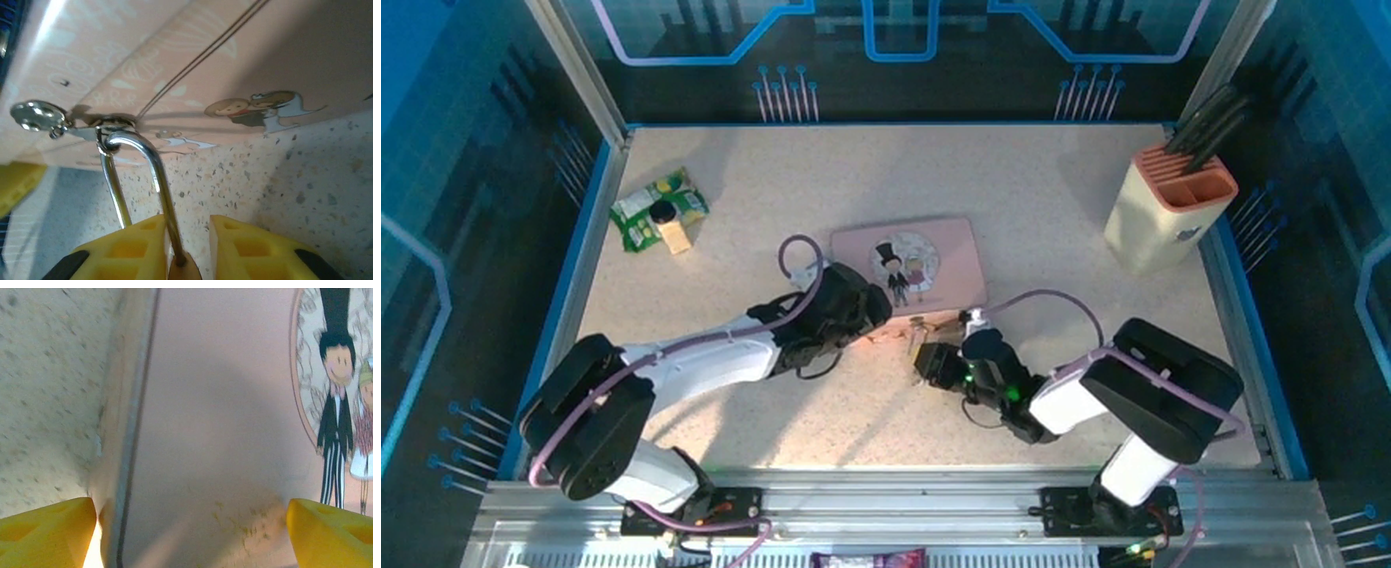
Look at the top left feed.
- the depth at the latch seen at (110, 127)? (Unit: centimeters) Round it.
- 8 centimeters from the camera.
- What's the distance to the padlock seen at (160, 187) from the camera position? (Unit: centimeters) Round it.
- Estimated at 8 centimeters.
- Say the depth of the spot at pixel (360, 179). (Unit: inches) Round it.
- The camera is 3 inches from the spot at pixel (360, 179).
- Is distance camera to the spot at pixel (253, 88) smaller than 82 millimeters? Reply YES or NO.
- YES
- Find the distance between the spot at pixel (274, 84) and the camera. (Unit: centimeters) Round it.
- 6 centimeters, roughly.
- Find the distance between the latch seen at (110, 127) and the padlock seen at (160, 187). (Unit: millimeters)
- My estimate is 29 millimeters.
